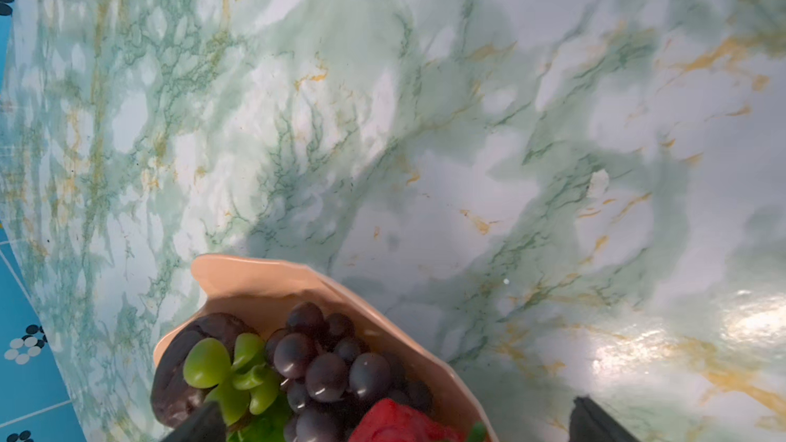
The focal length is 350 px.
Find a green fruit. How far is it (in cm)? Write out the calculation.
Pixel: (207, 361)
Edge pixels: (194, 346), (218, 384)
Apparent span = √((218 - 194)² + (384 - 346)²) = 45 px
Physical span ≈ 2.0 cm
Distance = focal length × physical span / apparent span = 350 × 2.0 / 45 = 15.6 cm
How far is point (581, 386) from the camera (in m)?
0.155
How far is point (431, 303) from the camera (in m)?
0.187
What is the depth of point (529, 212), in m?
0.154
